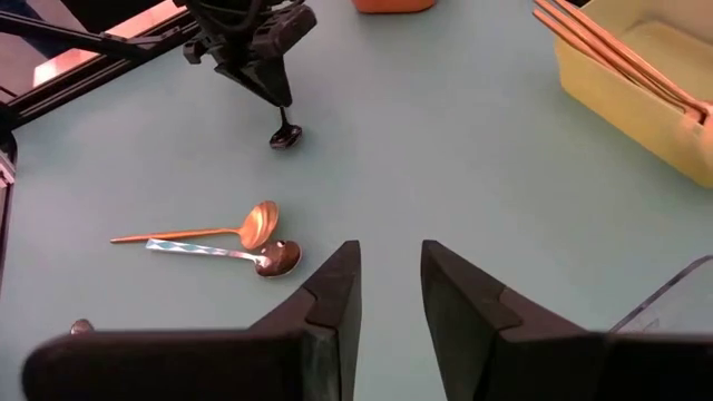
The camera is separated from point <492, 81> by 389 mm.
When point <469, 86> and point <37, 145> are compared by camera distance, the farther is point <37, 145>.
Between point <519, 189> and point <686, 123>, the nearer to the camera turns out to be point <686, 123>.
